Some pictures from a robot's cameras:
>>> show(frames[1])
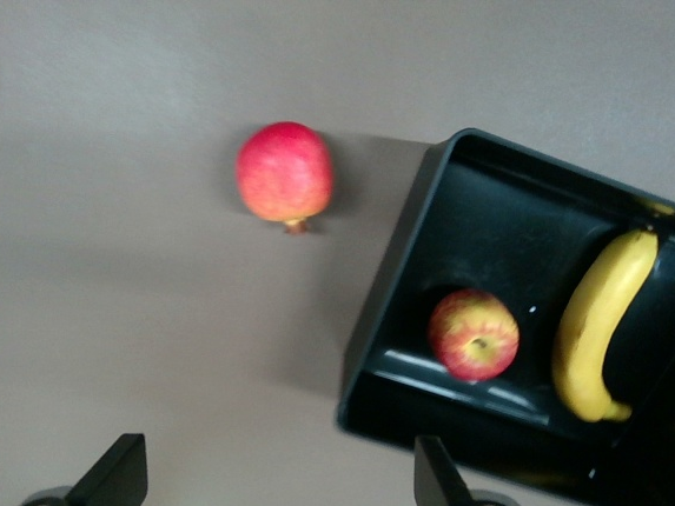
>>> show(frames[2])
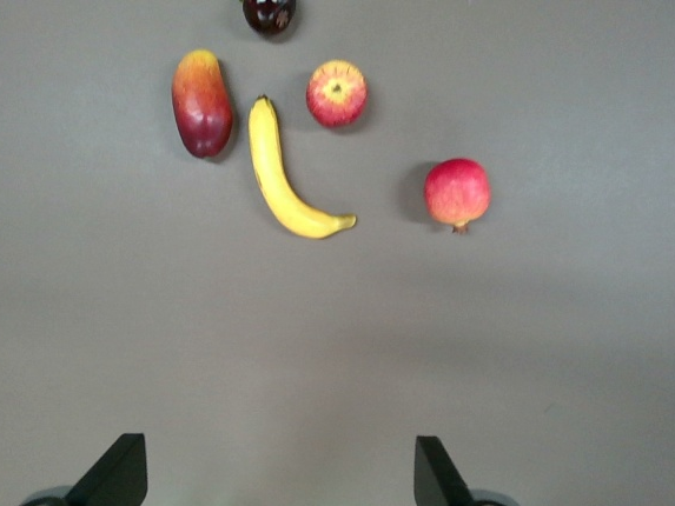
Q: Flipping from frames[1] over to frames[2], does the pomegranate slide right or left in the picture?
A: right
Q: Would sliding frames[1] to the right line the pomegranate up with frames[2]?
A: yes
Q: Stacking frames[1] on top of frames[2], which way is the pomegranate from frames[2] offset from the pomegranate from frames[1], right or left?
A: right
